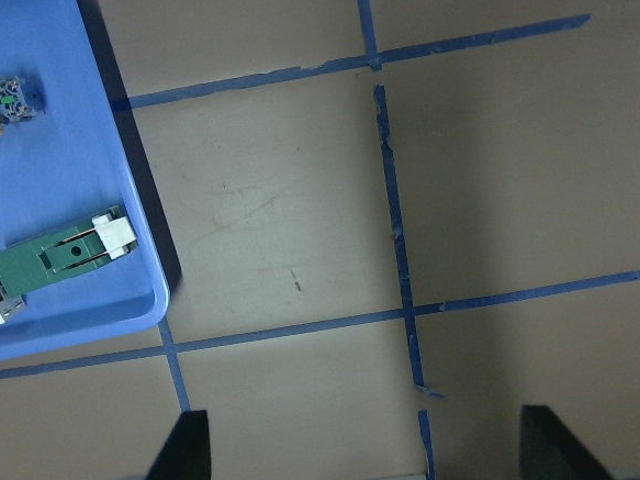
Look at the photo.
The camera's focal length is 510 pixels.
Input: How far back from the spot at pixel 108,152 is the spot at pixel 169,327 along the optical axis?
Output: 67 mm
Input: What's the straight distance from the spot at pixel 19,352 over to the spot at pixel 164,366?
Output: 136 mm
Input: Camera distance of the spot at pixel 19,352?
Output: 490 mm
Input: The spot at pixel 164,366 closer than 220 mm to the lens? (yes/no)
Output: No
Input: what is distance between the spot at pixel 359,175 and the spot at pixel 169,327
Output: 239 mm
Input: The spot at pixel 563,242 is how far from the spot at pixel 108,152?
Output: 421 mm
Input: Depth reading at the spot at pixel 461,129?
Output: 447 mm
